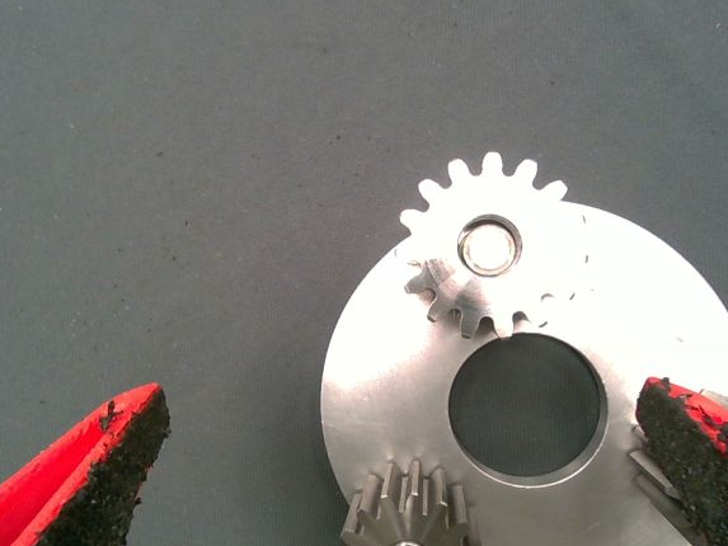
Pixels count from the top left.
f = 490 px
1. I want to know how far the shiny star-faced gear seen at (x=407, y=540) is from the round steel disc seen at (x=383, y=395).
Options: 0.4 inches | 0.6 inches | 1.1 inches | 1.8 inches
1.8 inches
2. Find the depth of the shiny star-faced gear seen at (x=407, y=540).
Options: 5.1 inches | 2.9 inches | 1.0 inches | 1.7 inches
5.1 inches
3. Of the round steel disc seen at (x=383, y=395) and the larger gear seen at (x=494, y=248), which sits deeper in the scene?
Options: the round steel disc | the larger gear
the round steel disc
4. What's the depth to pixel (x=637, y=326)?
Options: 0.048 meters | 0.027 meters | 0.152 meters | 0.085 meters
0.152 meters
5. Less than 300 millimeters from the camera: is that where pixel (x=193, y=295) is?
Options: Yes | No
Yes
